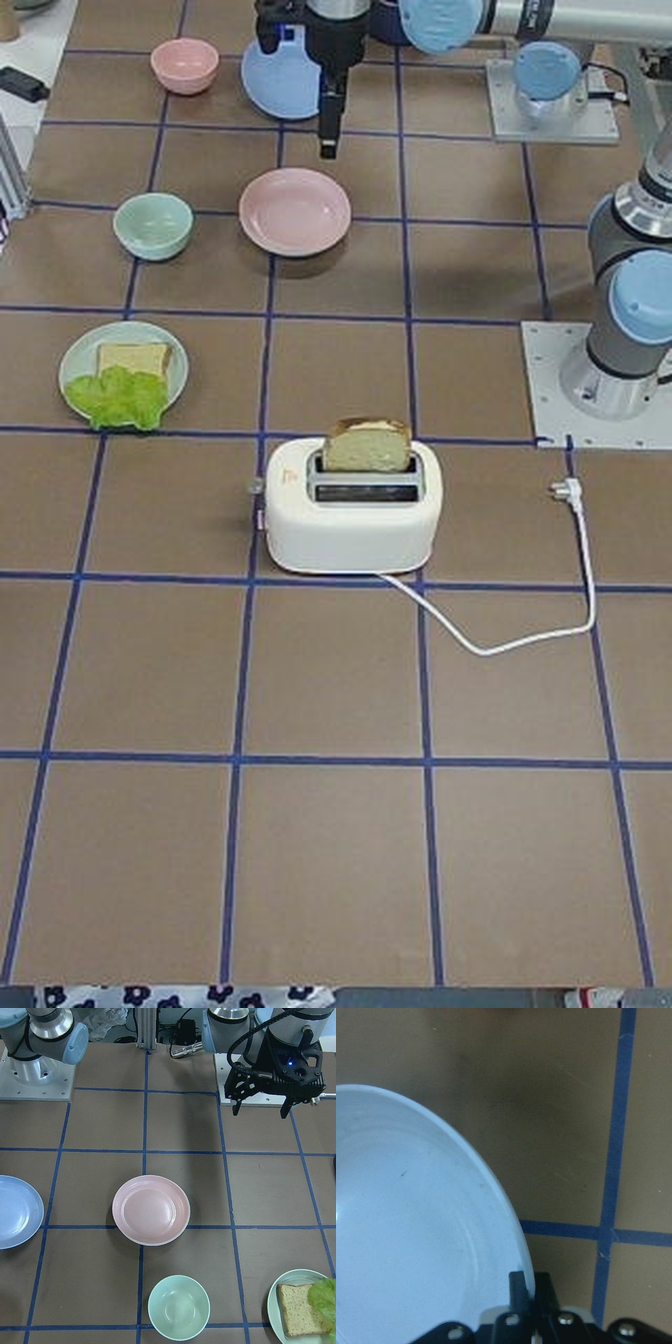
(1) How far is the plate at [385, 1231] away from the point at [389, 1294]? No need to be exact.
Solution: 4 centimeters
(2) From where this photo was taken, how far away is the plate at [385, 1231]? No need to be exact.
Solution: 21 centimeters
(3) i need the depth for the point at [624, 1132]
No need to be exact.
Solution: 22 centimeters
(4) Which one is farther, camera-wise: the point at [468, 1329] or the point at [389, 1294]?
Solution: The point at [389, 1294]
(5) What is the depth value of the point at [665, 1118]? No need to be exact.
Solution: 22 centimeters
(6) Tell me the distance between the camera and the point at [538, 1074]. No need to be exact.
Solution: 22 centimeters
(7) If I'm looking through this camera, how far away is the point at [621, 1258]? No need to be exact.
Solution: 23 centimeters
